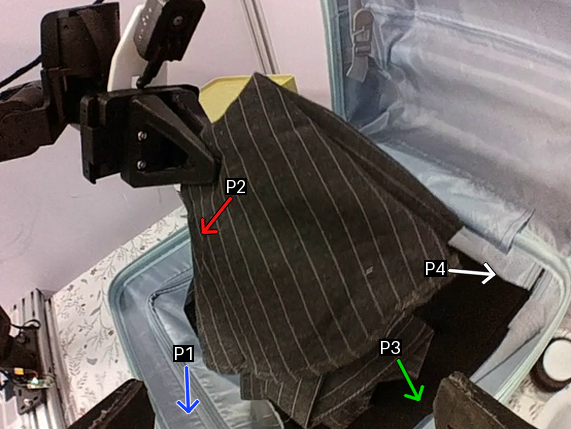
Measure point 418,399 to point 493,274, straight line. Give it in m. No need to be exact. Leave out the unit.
0.15

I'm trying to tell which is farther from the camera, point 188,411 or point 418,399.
point 188,411

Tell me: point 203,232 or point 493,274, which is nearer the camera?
point 203,232

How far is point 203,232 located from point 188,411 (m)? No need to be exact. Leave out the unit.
0.21

